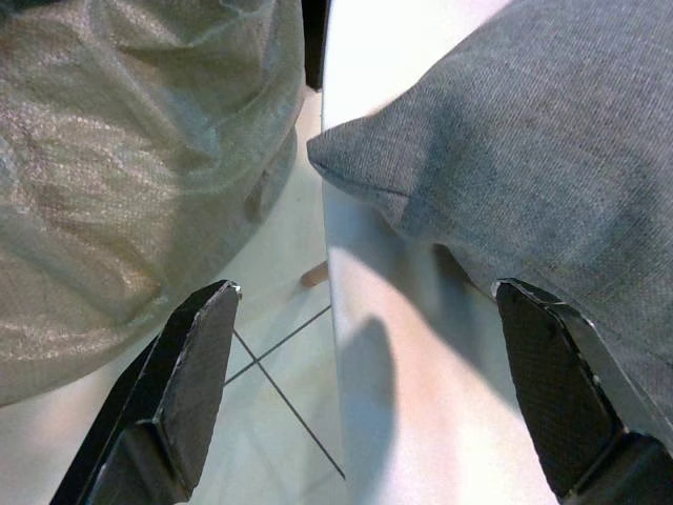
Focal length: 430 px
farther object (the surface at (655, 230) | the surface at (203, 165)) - The surface at (203, 165)
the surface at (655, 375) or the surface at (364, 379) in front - The surface at (655, 375)
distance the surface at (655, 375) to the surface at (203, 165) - 340 millimetres
